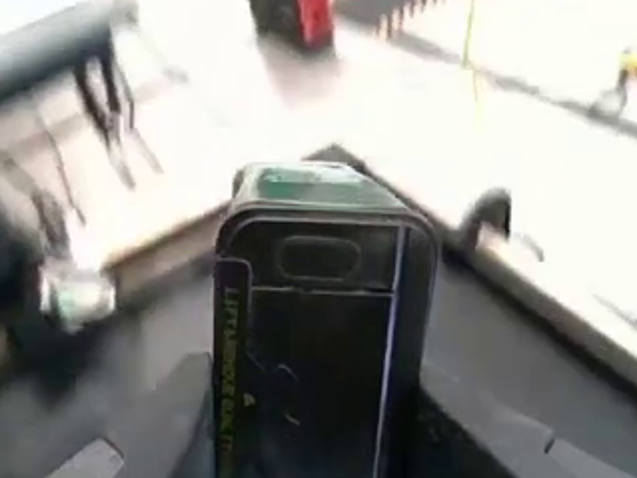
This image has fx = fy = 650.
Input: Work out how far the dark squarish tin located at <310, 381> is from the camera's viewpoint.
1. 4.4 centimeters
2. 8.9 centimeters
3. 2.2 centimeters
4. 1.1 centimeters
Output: 2.
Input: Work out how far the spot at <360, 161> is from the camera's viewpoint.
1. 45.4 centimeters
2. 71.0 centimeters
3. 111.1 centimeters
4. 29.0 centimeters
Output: 2.
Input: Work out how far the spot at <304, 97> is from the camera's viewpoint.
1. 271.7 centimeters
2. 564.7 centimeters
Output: 1.
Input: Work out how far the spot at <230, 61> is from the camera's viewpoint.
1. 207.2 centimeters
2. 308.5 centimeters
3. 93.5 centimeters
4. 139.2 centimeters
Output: 2.
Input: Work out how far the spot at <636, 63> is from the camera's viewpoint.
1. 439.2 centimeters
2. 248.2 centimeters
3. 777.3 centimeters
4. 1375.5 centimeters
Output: 2.
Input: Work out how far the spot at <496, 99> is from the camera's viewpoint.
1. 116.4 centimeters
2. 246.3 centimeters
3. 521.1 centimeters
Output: 2.
